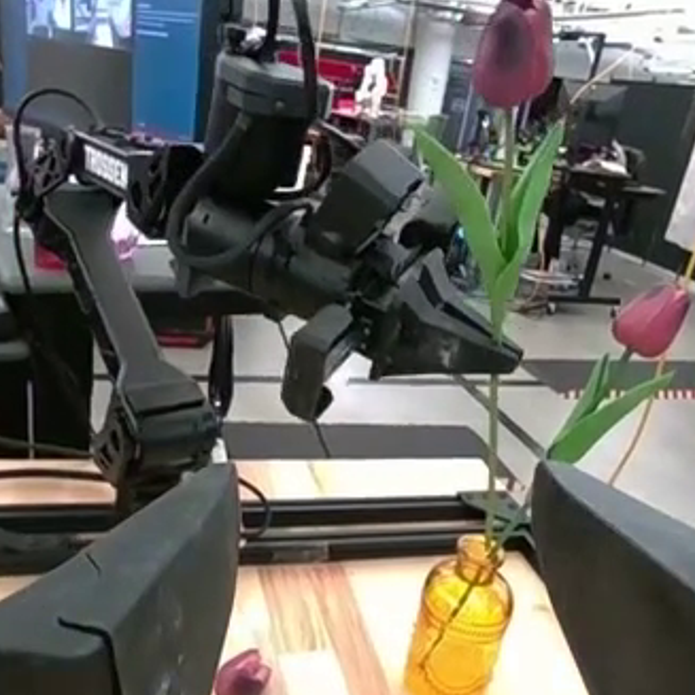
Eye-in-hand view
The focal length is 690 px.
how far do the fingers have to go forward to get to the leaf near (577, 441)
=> The approach depth from the fingertips to the leaf near (577, 441) is about 295 mm.
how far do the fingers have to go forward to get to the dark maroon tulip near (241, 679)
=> The approach depth from the fingertips to the dark maroon tulip near (241, 679) is about 273 mm.
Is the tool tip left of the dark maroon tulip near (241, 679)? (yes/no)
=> no
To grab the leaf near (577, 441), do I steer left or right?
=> Compared with the jaws, the leaf near (577, 441) is off to the right.
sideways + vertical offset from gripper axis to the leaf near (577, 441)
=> Aligning the claw with the leaf near (577, 441) in the tool frame takes 149 mm to the right and 133 mm down.
